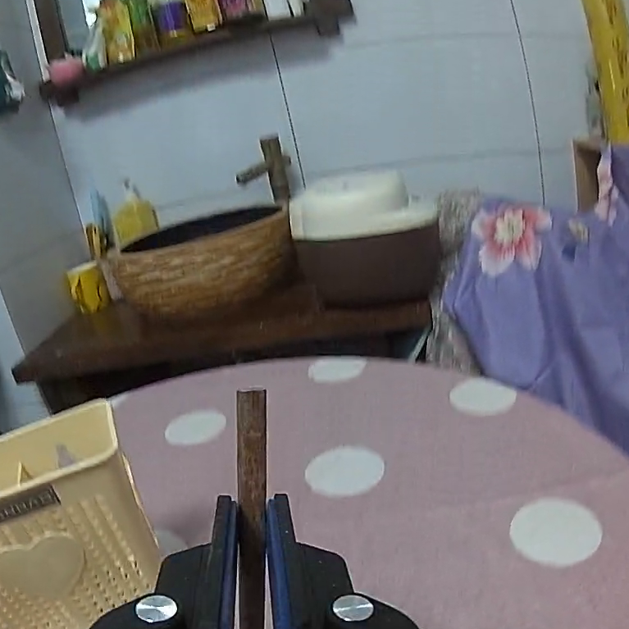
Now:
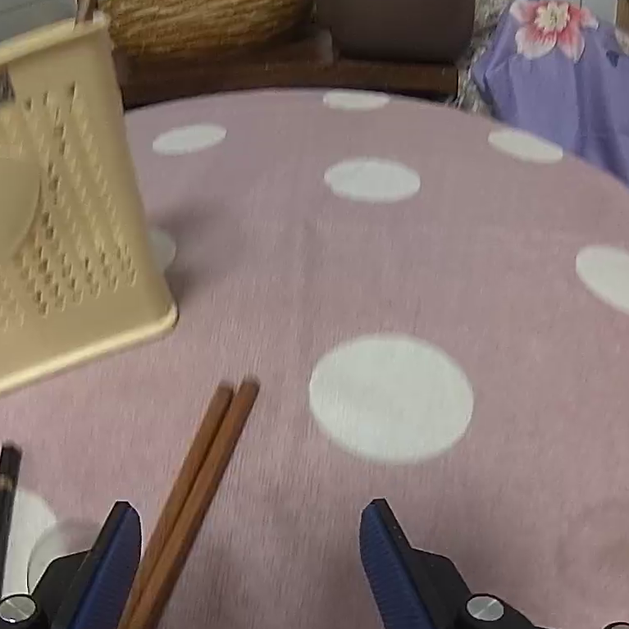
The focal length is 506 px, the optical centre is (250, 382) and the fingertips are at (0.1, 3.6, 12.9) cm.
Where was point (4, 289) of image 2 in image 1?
[62, 611]
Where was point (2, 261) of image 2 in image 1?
[60, 596]
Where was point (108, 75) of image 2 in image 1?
[122, 481]
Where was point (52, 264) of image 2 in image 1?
[97, 595]
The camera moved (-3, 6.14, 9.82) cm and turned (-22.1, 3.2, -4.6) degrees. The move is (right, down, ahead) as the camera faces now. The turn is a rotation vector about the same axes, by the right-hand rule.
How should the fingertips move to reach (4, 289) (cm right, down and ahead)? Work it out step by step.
Match in image 1: (62, 611)
Lens distortion: too large to triangulate
Depth by eye ≈ 20.6 cm
Right of the camera ≈ -11.1 cm
Down from the camera ≈ -4.2 cm
From the fingertips = (right, down, depth) - fingertips = (-11.1, -4.2, 20.6) - (0.1, 3.6, 12.9) = (-11.2, -7.8, 7.7) cm
Is that point where the fingertips would close? no
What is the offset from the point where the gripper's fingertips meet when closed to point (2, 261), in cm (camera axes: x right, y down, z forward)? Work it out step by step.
Match in image 1: (60, 596)
Lens distortion: too large to triangulate
Depth by eye ≈ 19.4 cm
Right of the camera ≈ -10.7 cm
Down from the camera ≈ -5.2 cm
From the fingertips = (right, down, depth) - fingertips = (-10.7, -5.2, 19.4) - (0.1, 3.6, 12.9) = (-10.8, -8.8, 6.5) cm
Is that point where the fingertips would close? no
